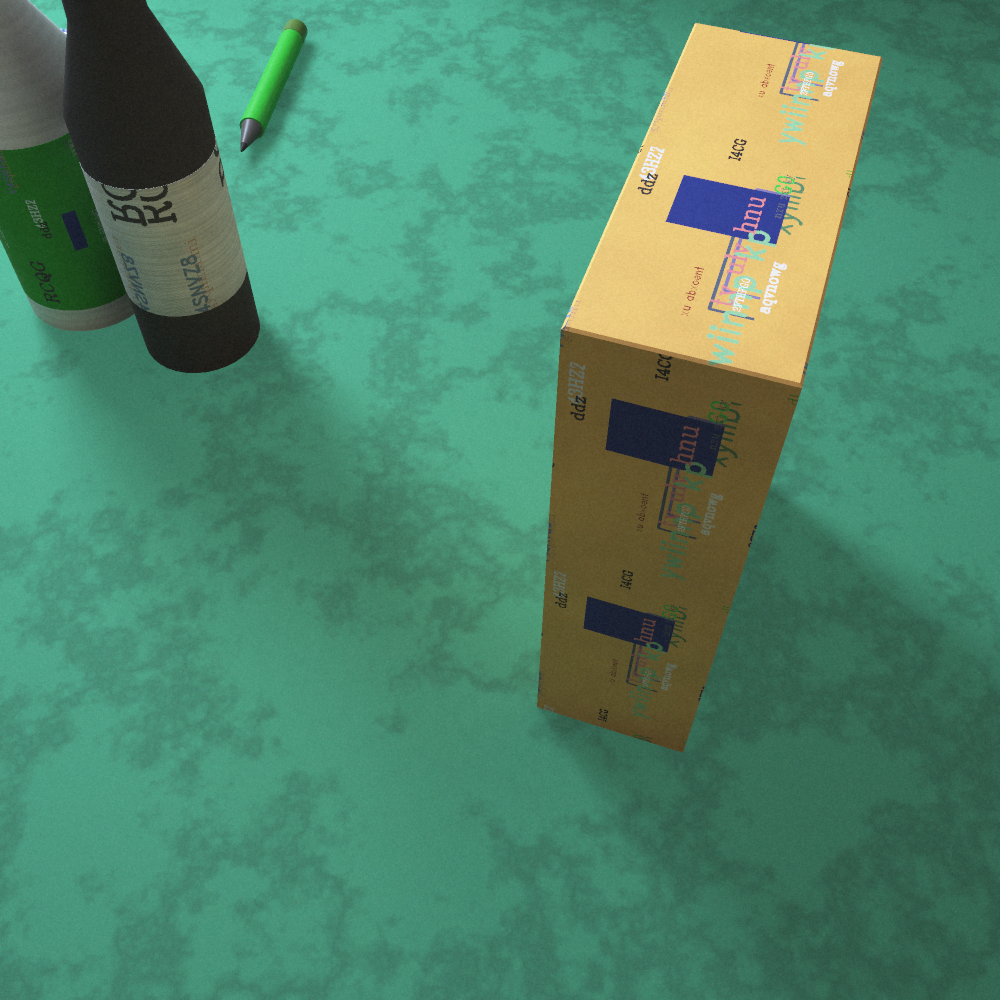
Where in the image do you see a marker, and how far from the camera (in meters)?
[272,82], 0.697 meters

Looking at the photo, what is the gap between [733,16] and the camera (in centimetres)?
76.9

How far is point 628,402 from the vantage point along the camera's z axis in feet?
0.966

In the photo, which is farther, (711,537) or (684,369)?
(711,537)

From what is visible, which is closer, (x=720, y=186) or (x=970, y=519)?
(x=720, y=186)

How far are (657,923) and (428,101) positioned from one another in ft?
1.711

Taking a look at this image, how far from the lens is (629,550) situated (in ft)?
1.139

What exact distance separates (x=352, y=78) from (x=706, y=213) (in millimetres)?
486

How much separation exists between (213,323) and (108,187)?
88 millimetres

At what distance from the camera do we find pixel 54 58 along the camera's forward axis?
1.596 ft

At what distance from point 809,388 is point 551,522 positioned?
0.263 meters

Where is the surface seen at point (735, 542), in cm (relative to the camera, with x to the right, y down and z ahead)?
(6.9, 1.3, 32.6)

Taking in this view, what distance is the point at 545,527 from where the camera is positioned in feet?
1.675

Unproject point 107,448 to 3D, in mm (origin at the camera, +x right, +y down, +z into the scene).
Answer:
(-191, -25, 538)

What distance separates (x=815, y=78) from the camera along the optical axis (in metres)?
0.347

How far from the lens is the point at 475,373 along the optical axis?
0.568 metres

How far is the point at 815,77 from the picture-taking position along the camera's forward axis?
347 millimetres

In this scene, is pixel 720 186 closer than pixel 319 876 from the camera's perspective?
Yes
